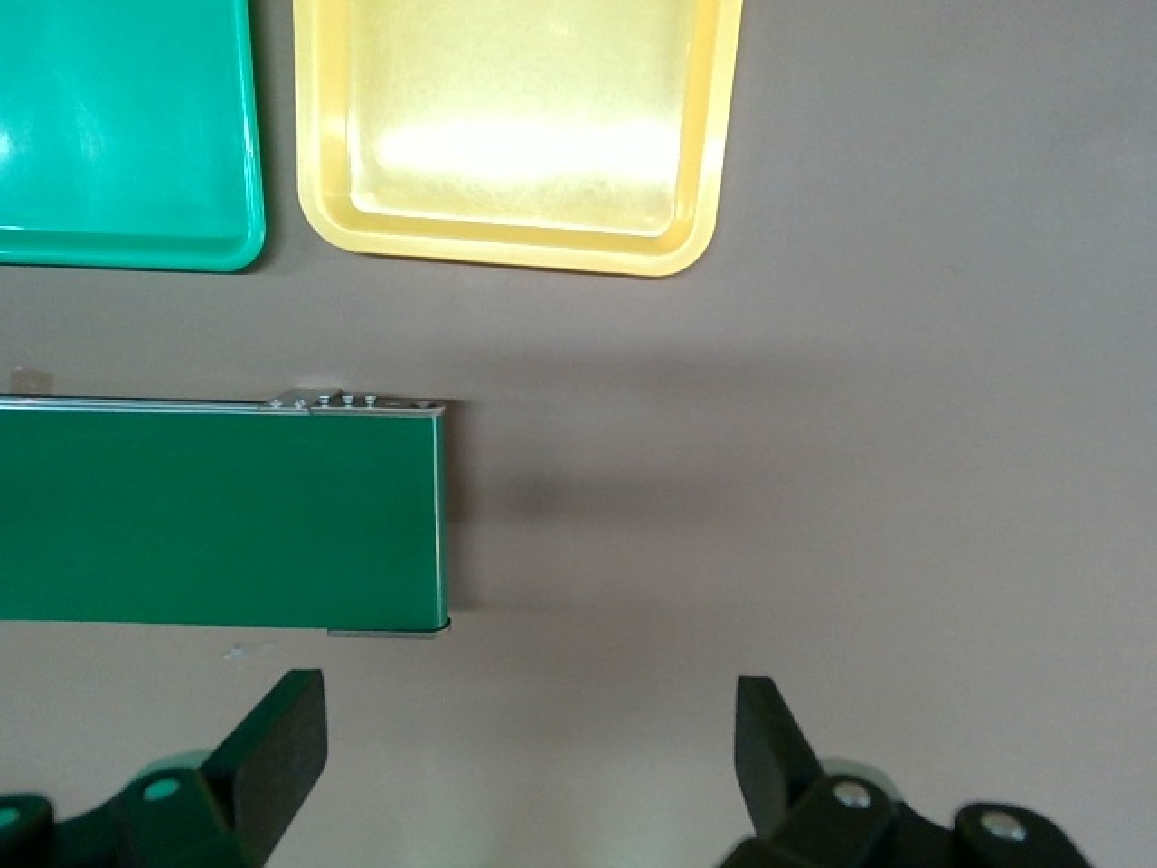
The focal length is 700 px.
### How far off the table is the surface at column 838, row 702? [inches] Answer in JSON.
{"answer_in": 0}

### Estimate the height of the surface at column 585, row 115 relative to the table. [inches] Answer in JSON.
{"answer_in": 0}

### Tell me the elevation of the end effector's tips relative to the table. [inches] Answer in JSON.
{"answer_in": 14}

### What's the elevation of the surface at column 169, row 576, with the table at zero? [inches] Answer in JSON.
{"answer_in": 3}

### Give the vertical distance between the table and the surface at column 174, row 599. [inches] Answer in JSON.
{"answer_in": 3}

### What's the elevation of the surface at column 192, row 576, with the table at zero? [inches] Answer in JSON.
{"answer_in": 3}

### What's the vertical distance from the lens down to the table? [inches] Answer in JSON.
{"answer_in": 19}

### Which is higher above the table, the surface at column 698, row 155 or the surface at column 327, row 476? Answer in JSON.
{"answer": "surface at column 327, row 476"}

